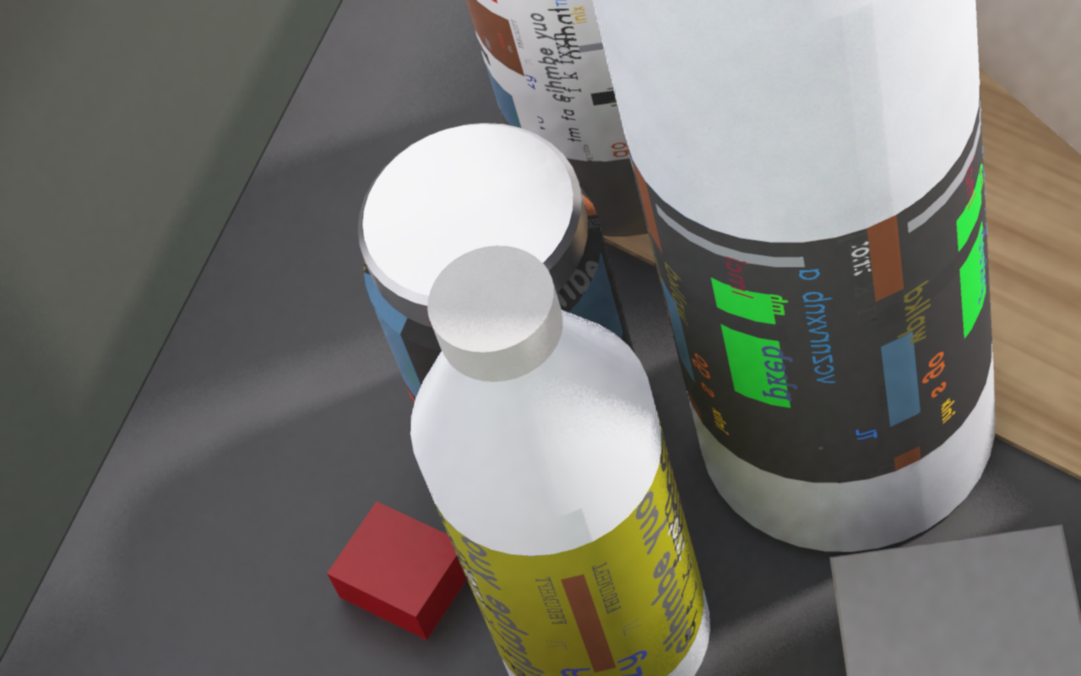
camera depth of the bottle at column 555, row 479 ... 599 mm
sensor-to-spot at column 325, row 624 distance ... 737 mm
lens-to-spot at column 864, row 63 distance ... 540 mm
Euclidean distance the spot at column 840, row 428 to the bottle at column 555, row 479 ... 98 mm
